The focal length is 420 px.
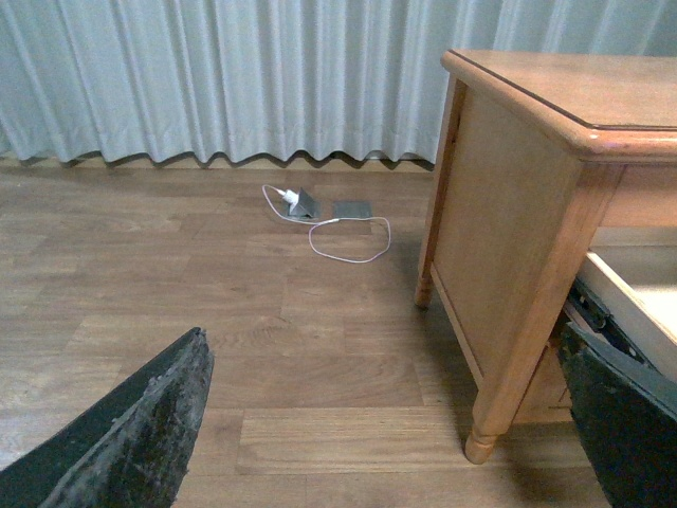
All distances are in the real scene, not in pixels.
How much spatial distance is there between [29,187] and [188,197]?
1.761 ft

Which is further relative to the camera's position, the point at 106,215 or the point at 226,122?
the point at 226,122

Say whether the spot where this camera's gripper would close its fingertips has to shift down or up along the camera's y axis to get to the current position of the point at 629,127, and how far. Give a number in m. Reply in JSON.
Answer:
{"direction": "up", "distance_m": 0.126}

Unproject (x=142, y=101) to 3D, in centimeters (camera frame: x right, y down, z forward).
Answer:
(-67.1, -54.4, 143.3)

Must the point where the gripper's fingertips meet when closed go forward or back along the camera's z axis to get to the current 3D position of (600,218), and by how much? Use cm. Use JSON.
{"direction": "forward", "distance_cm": 27.8}

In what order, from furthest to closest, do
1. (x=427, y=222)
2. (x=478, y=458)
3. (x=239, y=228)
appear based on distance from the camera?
(x=239, y=228) > (x=427, y=222) > (x=478, y=458)

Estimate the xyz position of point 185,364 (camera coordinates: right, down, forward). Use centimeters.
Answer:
(-3.1, 2.1, 8.6)

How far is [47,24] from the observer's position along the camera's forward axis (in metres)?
1.284

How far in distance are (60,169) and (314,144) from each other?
0.924 meters

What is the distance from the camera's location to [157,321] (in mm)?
894

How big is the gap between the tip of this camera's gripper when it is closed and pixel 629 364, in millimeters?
52

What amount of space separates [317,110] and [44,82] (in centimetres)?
90.5

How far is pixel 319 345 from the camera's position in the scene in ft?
2.801

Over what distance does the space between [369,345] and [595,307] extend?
0.509 metres

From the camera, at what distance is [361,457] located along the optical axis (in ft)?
2.131

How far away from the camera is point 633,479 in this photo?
3.00 inches

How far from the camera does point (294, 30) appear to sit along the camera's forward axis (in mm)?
1350

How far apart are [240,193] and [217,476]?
0.980 m

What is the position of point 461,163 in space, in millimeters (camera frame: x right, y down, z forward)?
(195, -153, 667)

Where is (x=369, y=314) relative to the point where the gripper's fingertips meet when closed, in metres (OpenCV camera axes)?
(0.060, 0.099, 0.833)

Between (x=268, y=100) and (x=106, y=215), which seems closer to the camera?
(x=106, y=215)

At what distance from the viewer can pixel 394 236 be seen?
48.05 inches

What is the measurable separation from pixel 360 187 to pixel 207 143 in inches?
23.18

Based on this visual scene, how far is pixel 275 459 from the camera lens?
642 mm

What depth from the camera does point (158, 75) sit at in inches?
55.25

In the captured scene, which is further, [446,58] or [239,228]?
[239,228]

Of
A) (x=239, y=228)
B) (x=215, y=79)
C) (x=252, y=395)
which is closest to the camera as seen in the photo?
(x=252, y=395)
